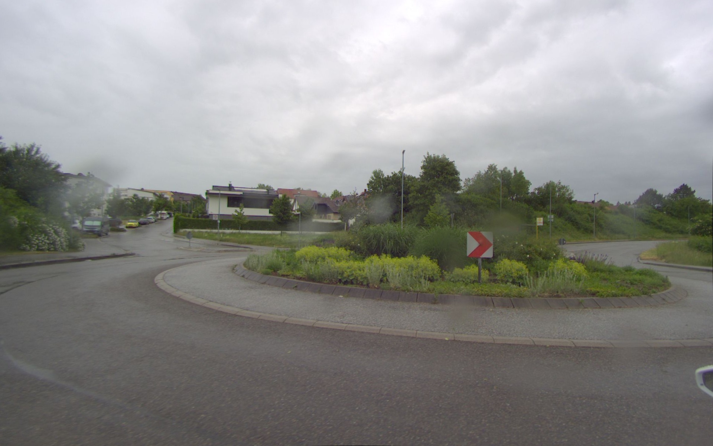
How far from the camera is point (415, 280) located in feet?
26.2

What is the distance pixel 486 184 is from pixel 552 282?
50003 mm

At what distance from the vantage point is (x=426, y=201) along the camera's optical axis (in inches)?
1761

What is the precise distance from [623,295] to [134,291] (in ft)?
31.6

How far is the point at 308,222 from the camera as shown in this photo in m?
57.1

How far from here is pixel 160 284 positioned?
25.7ft

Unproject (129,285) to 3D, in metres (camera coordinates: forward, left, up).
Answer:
(7.66, 4.81, -1.21)

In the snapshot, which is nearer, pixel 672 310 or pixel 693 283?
pixel 672 310

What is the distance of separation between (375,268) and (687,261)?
68.3 ft

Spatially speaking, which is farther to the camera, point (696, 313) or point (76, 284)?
point (76, 284)

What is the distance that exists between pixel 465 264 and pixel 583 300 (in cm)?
339

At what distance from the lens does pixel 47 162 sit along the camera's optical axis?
31765 mm

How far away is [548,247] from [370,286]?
9224 mm

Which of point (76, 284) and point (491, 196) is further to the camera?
point (491, 196)

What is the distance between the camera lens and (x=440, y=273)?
360 inches

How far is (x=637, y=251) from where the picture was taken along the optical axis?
98.1 ft

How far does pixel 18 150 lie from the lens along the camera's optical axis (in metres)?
29.4

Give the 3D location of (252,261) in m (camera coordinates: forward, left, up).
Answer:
(9.96, 2.91, -0.94)

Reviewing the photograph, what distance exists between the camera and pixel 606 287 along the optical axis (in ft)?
24.1

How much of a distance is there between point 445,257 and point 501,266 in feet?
4.81

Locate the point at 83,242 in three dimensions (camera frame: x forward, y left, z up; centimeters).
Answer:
(2367, 1782, -105)

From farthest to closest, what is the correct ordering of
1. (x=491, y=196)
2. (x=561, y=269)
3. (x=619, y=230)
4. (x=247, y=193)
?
1. (x=619, y=230)
2. (x=247, y=193)
3. (x=491, y=196)
4. (x=561, y=269)

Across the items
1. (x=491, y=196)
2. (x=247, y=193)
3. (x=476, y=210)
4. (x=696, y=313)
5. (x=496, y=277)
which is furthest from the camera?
(x=247, y=193)
